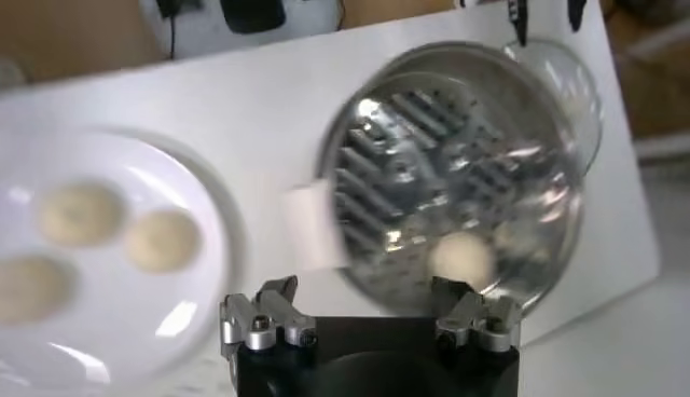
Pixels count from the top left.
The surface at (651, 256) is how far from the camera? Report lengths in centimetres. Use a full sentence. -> The camera is separated from the surface at (651, 256) by 71.3cm.
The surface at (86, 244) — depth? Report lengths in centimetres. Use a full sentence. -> The range from the camera to the surface at (86, 244) is 44.9cm.
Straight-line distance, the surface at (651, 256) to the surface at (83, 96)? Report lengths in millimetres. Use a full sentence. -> The 3D distance between the surface at (651, 256) and the surface at (83, 96) comes to 1027mm.
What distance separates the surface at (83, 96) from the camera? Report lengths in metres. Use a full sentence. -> The surface at (83, 96) is at a depth of 0.456m.
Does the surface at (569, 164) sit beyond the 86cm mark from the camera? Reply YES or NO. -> NO
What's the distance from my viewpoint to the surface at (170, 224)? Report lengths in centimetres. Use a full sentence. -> The depth of the surface at (170, 224) is 47.5cm.
